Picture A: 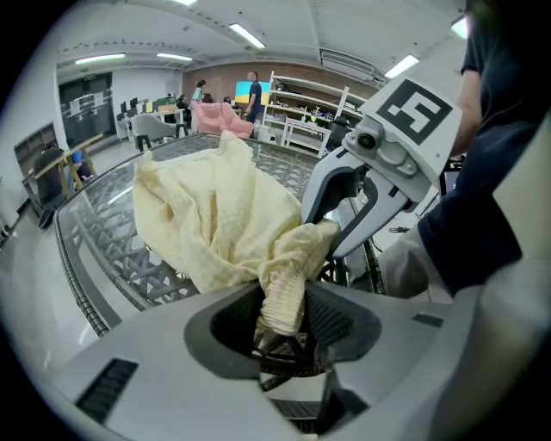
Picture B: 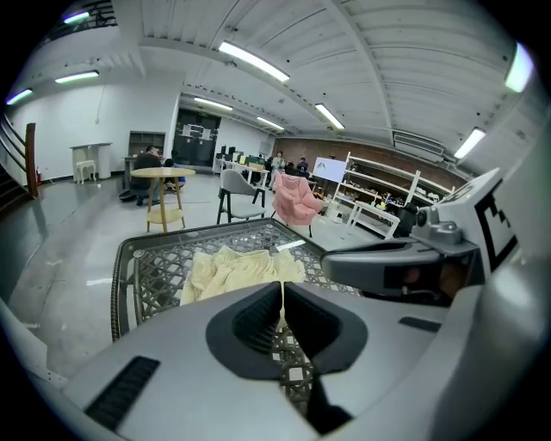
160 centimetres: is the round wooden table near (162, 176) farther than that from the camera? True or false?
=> false
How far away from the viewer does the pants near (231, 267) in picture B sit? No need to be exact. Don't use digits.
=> twenty-nine centimetres
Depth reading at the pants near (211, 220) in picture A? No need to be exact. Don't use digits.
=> thirteen centimetres
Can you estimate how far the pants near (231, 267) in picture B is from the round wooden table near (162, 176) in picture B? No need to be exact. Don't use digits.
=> one hundred four centimetres
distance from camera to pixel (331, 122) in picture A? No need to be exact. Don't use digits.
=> two hundred sixty-four centimetres
